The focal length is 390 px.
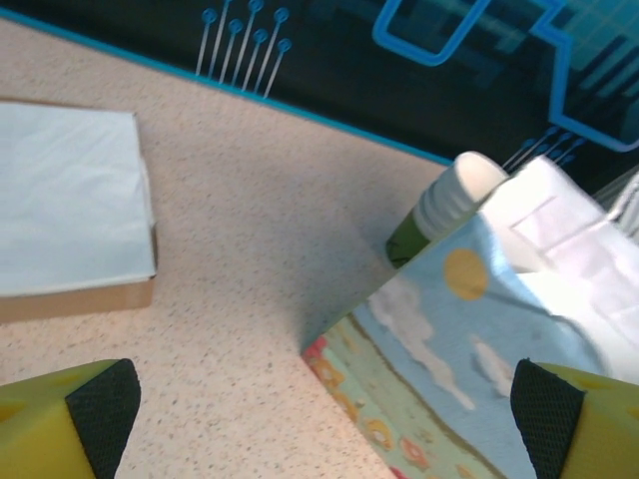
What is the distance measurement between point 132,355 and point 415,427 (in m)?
0.253

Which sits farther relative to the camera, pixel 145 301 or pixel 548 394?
pixel 145 301

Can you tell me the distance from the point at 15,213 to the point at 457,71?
0.616m

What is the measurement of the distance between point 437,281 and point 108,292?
26.6 centimetres

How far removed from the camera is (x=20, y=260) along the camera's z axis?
0.295 m

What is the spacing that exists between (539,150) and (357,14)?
0.465 meters

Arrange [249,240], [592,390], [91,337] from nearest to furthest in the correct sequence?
[592,390] → [91,337] → [249,240]

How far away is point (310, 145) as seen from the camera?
0.608 m

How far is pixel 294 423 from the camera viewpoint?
371 millimetres

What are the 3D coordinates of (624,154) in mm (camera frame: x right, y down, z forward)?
(618, -172, 779)

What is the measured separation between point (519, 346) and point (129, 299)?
31.3cm

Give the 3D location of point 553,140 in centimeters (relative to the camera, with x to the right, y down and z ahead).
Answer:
(45.4, -19.1, 74.6)

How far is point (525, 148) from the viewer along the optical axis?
761mm

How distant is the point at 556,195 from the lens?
0.918 ft

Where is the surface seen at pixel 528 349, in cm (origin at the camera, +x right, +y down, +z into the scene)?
(11.1, 5.9, 20.4)

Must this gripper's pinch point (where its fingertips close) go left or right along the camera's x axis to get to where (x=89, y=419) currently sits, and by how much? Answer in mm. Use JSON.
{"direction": "left", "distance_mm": 46}

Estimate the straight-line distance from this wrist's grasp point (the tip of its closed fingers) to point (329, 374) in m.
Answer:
0.309

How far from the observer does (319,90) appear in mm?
641

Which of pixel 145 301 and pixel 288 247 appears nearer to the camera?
pixel 145 301

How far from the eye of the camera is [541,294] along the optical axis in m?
0.308

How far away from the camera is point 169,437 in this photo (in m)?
0.324

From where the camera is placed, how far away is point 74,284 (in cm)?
30.3

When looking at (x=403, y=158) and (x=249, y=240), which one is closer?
(x=249, y=240)

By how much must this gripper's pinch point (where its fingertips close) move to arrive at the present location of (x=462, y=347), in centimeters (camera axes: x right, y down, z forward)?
(8.7, 3.3, 14.6)

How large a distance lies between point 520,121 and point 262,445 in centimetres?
68.5

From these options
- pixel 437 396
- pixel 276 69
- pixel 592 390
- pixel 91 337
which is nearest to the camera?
pixel 592 390

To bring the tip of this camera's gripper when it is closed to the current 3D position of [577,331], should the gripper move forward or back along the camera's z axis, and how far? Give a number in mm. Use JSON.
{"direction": "forward", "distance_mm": 91}
